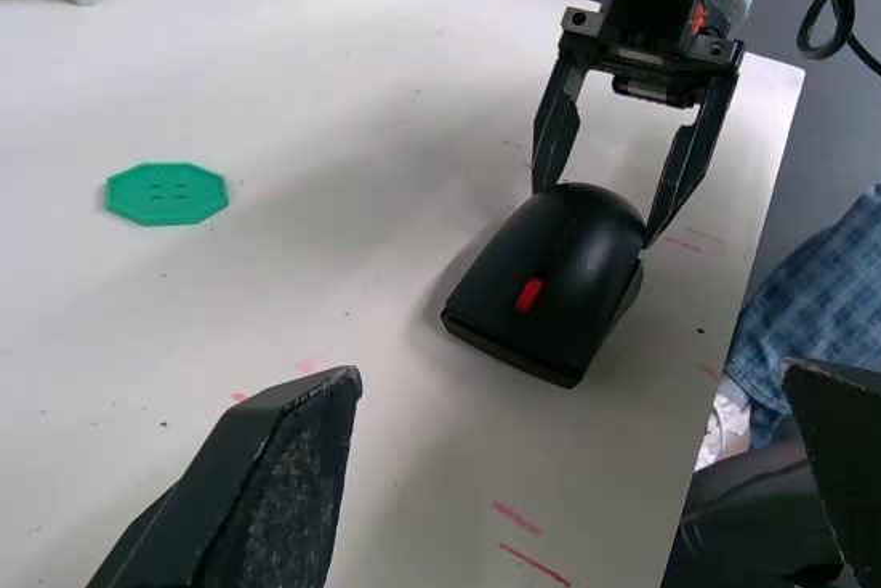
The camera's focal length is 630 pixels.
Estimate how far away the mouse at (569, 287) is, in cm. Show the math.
Actual size ≈ 6.1 cm
Opposite edges: (493, 236), (617, 319)
Size in the image = √((617 - 493)² + (319 - 236)²) = 149 px
Depth = focal length × actual size / size in the image = 630 × 6.1 / 149 = 25.8 cm
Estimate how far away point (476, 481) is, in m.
0.190
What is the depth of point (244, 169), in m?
0.297
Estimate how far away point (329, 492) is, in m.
0.090
